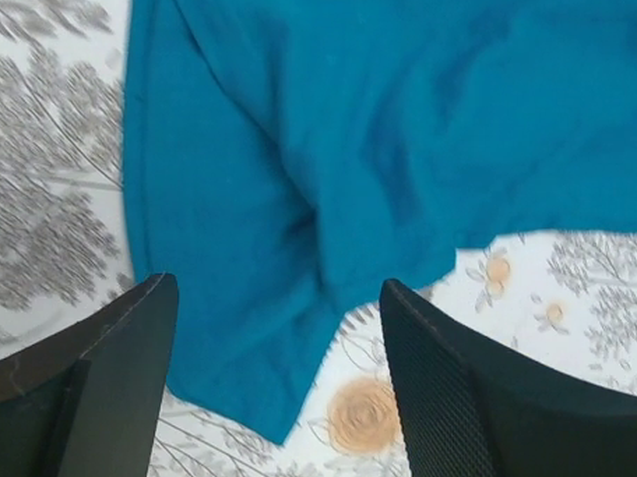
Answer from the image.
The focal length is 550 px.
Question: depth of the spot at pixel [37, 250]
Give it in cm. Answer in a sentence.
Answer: The z-distance from the camera to the spot at pixel [37, 250] is 22.0 centimeters.

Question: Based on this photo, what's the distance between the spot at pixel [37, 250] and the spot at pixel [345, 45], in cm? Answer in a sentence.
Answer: The estimated distance from the spot at pixel [345, 45] to the spot at pixel [37, 250] is 15.5 centimeters.

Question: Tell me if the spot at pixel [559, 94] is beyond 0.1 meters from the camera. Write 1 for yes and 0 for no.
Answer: 1

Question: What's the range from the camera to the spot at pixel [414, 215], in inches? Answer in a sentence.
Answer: The distance between the lens and the spot at pixel [414, 215] is 9.2 inches.

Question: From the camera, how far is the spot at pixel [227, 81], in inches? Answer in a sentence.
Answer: Measured from the camera, the spot at pixel [227, 81] is 8.8 inches away.

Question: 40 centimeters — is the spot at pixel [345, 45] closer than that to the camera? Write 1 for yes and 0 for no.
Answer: 1

